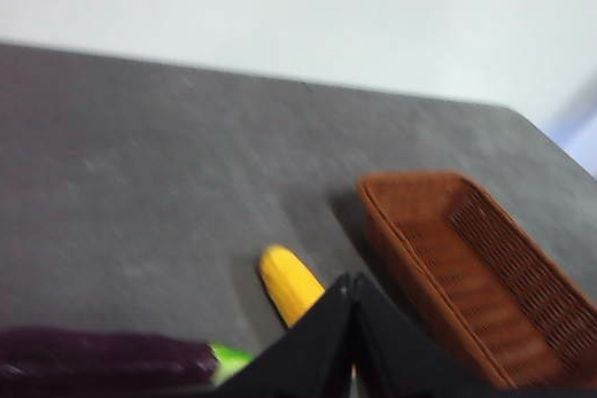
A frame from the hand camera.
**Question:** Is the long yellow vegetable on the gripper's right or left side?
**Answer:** Left

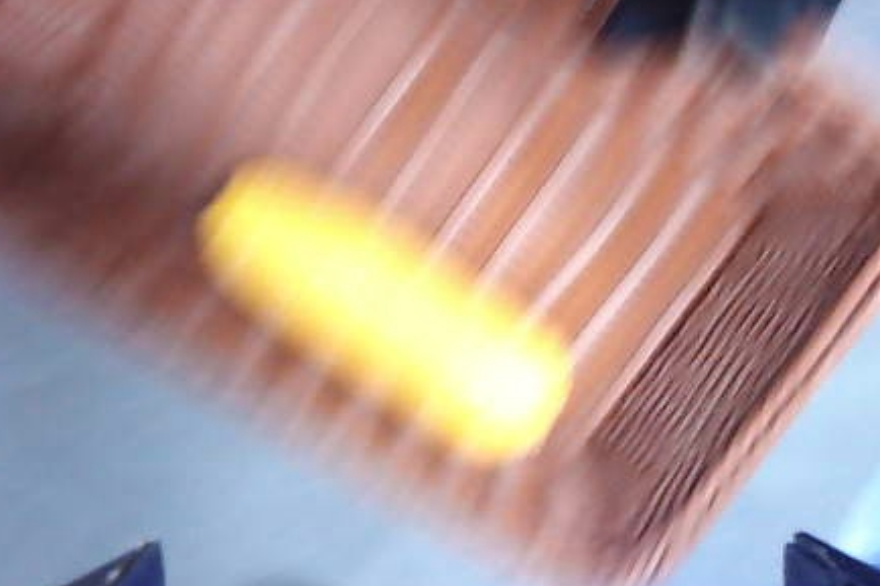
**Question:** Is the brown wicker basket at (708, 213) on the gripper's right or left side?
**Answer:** Right

